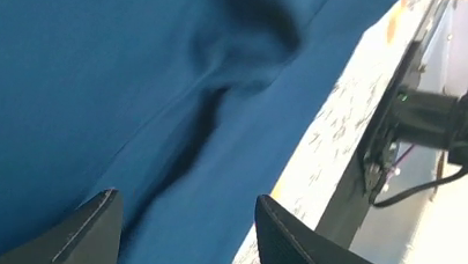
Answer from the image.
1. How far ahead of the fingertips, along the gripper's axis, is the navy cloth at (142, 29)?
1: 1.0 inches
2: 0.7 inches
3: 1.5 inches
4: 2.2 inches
4
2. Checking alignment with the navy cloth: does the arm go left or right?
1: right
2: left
2
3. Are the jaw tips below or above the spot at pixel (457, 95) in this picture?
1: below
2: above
1
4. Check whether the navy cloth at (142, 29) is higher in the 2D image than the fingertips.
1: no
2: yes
2
